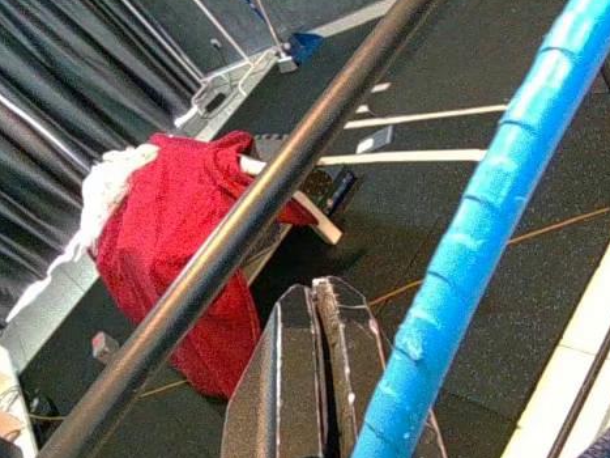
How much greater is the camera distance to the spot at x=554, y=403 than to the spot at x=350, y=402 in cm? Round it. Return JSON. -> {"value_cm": 90}
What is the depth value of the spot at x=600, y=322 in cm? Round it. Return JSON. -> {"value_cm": 102}
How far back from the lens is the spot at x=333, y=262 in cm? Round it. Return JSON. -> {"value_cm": 155}
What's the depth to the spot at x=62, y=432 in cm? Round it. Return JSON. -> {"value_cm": 18}
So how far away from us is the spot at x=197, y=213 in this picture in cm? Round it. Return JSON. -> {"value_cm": 131}
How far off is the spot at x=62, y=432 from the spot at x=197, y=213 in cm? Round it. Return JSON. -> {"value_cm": 115}
